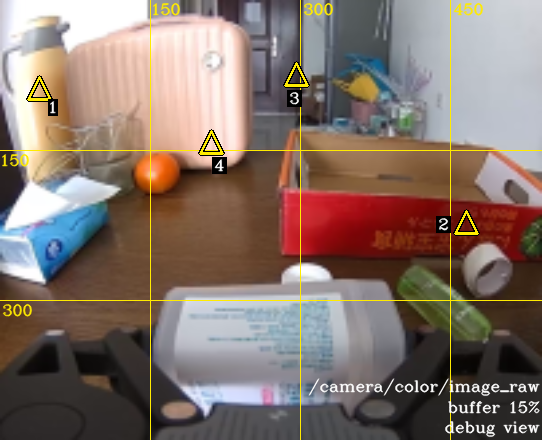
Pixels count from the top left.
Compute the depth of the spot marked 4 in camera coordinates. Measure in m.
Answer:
0.503m
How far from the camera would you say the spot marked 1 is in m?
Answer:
0.464m
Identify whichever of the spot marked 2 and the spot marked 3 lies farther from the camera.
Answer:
the spot marked 3
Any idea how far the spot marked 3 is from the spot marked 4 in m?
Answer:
4.360m
